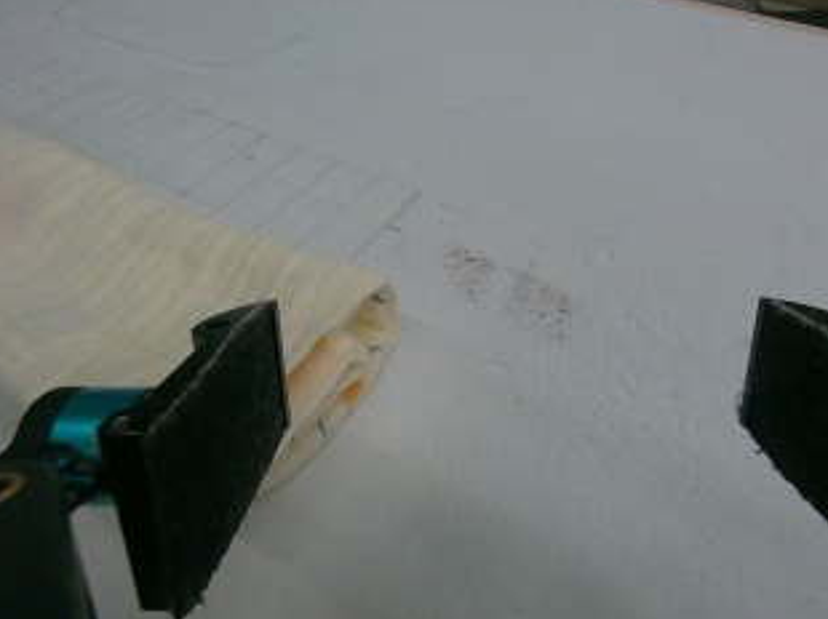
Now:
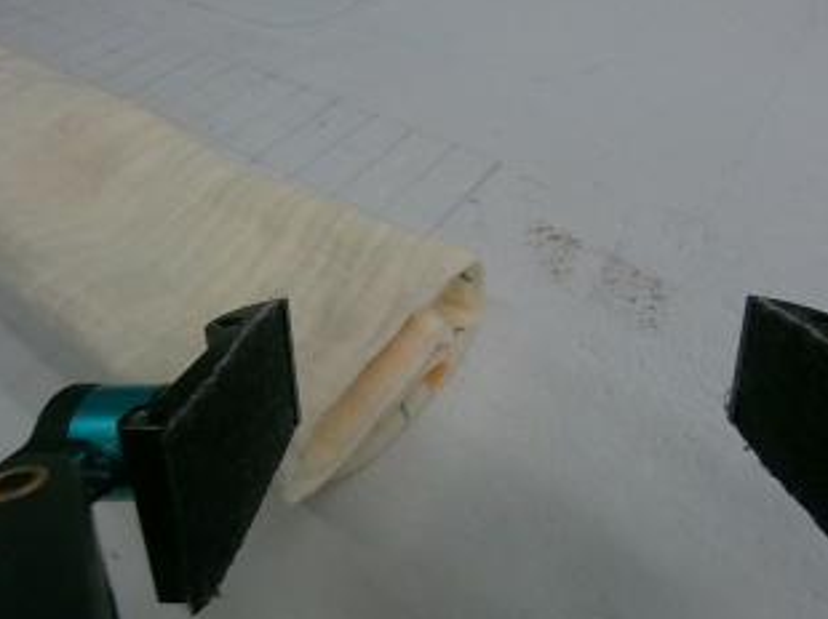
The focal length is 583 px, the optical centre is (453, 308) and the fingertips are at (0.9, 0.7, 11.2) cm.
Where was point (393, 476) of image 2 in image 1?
[311, 490]
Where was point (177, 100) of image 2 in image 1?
[104, 138]
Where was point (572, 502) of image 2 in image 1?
[482, 506]
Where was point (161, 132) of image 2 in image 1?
[82, 170]
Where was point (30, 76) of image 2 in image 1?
out of view
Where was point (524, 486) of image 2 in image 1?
[437, 493]
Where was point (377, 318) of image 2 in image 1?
[289, 343]
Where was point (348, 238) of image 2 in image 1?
[264, 268]
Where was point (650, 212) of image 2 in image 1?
[560, 233]
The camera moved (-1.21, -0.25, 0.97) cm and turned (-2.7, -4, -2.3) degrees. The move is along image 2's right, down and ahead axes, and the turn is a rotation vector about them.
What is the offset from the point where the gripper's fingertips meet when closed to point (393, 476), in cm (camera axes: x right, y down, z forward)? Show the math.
Match in image 1: (311, 490)
Lens distortion: small
Without the rotation = (311, 490) rotated by (2.7, 4, 2.3) degrees = (349, 453)
Parallax in x = 349 - 393 = -44 px
Pixels from centre = 349 - 453 = -104 px
Depth = (focal length * move right - pixels from centre * move ahead) / parallax = (583 * (-1.21) - (-104) * 0.97) / (-44) = (-705.43 - (-100.88)) / (-44) = -604.55 / (-44) = 13.7 cm
Right of the camera = (x - centre x) * depth / focal length = (393 - 453) * 13.7 / 583 = -1.4 cm
Down from the camera = (y - centre y) * depth / focal length = (476 - 308) * 13.7 / 583 = 3.9 cm
Offset = (right, down, depth) - fingertips = (-1.4, 3.9, 13.7) - (0.9, 0.7, 11.2) = (-2.3, 3.2, 2.5) cm
Between the fingers? no
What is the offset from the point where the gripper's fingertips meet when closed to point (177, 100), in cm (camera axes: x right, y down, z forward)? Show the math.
Match in image 1: (104, 138)
Lens distortion: small
Without the rotation = (104, 138) rotated by (2.7, 4, 2.3) degrees = (160, 102)
Parallax in x = 160 - 177 = -17 px
Pixels from centre = 160 - 453 = -293 px
Depth = (focal length * move right - pixels from centre * move ahead) / parallax = (583 * (-1.21) - (-293) * 0.97) / (-17) = (-705.43 - (-284.21)) / (-17) = -421.22 / (-17) = 24.8 cm
Right of the camera ≈ -11.8 cm
Down from the camera ≈ -9.0 cm
Offset = (right, down, depth) - fingertips = (-11.8, -9.0, 24.8) - (0.9, 0.7, 11.2) = (-12.7, -9.7, 13.6) cm
Between the fingers? no
